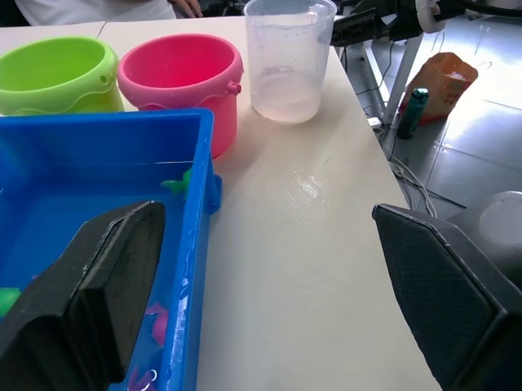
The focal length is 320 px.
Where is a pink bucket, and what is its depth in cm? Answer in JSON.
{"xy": [183, 71], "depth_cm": 36.2}
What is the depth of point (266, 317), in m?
0.234
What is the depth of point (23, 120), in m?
0.278
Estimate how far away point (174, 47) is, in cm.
34.9
